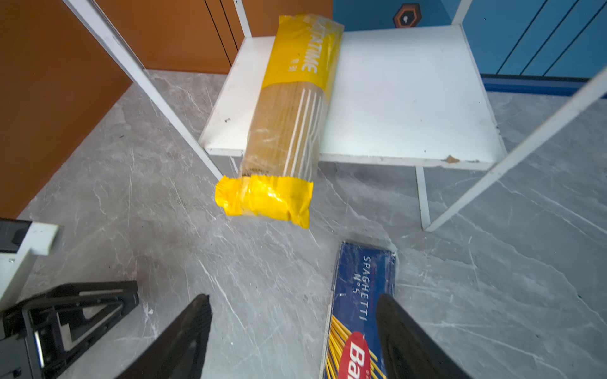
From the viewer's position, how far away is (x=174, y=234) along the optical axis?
37.1cm

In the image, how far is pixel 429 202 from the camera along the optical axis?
333 millimetres

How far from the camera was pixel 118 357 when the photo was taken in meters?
0.296

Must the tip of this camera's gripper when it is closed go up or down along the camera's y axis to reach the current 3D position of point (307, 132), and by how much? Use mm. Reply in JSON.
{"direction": "up", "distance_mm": 89}

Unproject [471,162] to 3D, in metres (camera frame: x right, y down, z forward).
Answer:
(0.148, -0.017, 0.180)

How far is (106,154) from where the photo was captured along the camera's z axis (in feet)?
1.617

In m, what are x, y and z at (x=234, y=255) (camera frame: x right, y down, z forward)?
(-0.098, 0.108, 0.339)

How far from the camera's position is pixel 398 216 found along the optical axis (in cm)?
33.0

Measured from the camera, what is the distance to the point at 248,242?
345 millimetres

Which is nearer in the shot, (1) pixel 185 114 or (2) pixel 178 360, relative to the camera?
(2) pixel 178 360

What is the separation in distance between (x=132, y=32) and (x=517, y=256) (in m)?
0.926

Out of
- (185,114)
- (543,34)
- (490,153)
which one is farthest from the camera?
(185,114)

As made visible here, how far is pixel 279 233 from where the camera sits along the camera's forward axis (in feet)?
1.129

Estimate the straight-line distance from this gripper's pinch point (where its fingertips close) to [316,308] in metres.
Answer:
0.224

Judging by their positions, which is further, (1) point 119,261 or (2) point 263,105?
(1) point 119,261

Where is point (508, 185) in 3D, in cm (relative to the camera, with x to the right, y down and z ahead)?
(32.8, 0.3, 32.8)

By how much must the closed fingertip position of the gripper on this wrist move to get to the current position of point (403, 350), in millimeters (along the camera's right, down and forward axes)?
(39, 5, -19)

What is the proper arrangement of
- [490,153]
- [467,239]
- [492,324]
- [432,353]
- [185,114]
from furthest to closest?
1. [185,114]
2. [467,239]
3. [492,324]
4. [490,153]
5. [432,353]

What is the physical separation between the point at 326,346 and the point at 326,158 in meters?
0.199

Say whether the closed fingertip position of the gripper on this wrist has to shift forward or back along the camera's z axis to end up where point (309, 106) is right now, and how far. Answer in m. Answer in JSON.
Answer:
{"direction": "forward", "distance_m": 0.091}

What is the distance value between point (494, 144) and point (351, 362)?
0.240 meters

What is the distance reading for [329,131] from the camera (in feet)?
0.709

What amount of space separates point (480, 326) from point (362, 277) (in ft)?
0.488

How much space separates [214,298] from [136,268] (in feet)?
0.500

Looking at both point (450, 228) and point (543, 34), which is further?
point (543, 34)

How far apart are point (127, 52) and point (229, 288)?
0.287m

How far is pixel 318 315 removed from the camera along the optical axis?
284 millimetres
